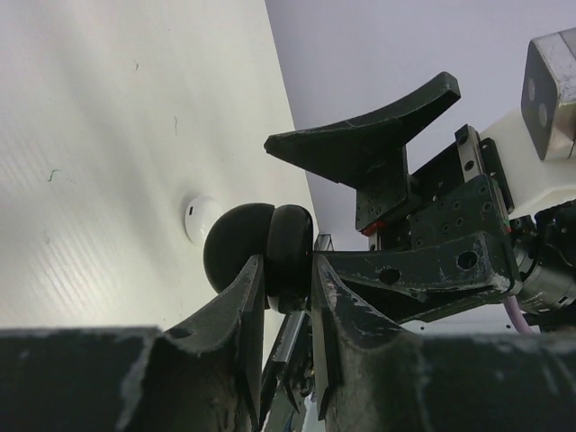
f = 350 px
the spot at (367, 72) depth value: 656 millimeters
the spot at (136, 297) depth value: 254 millimeters
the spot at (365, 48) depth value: 639 millimeters
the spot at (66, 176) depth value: 212 millimeters
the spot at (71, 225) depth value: 212 millimeters
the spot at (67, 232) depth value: 209 millimeters
